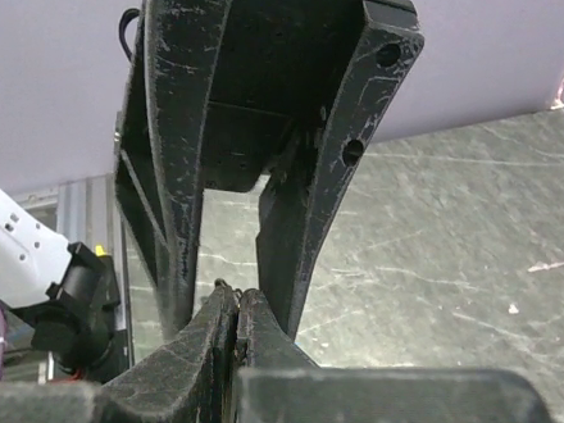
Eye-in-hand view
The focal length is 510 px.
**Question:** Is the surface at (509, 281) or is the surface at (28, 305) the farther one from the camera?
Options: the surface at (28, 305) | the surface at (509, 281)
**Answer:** the surface at (509, 281)

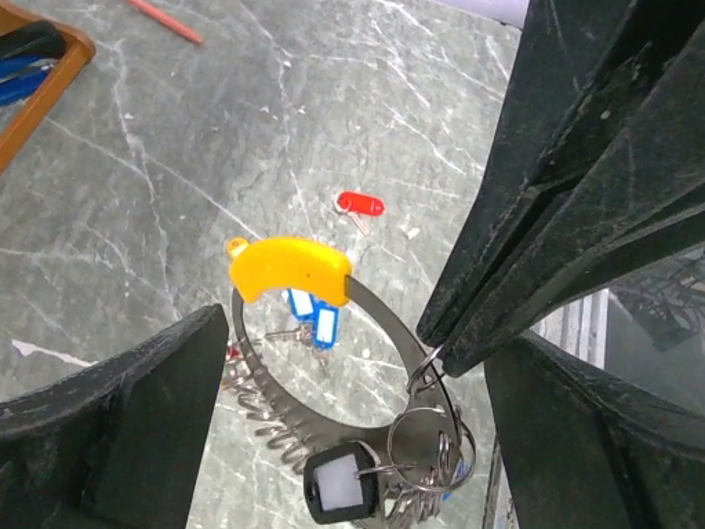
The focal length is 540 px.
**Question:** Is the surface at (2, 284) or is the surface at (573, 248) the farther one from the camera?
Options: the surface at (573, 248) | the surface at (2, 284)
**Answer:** the surface at (2, 284)

